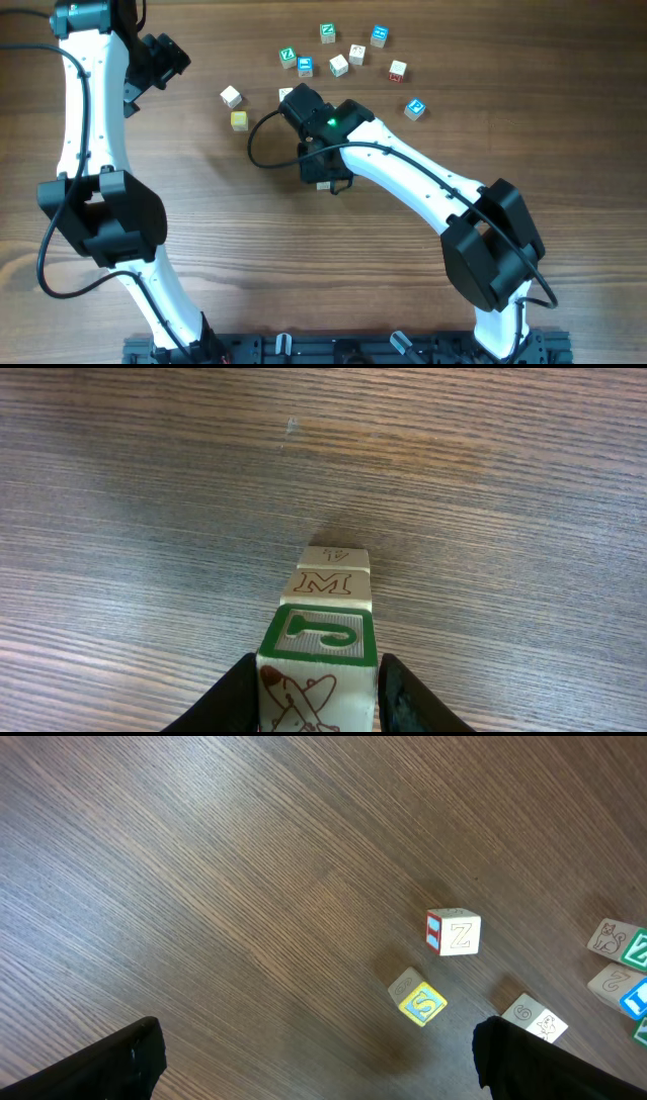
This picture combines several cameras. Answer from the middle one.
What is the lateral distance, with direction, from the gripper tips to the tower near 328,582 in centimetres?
Around 0.3 centimetres right.
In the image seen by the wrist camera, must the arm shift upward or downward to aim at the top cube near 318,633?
Go up.
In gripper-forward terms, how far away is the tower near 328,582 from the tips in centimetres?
2.9 centimetres ahead.
